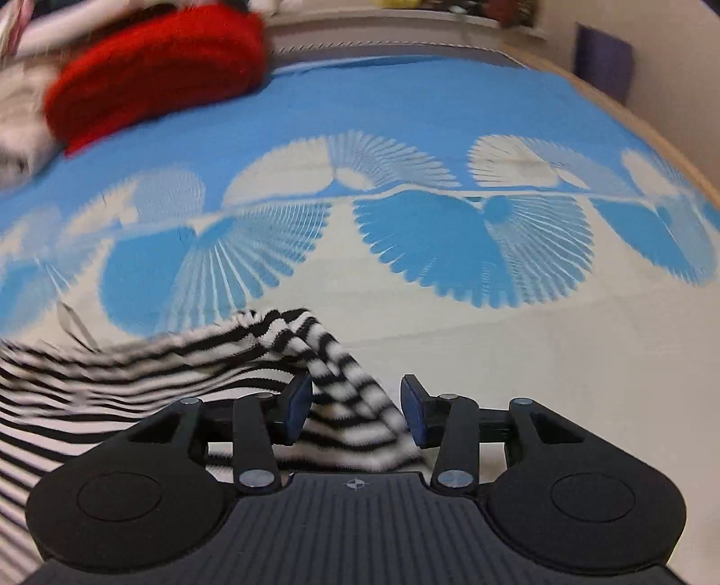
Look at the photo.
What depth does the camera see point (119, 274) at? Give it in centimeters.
30.5
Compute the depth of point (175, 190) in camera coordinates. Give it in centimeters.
39.7
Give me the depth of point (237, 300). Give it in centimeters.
27.0
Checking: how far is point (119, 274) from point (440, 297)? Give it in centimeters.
33.4
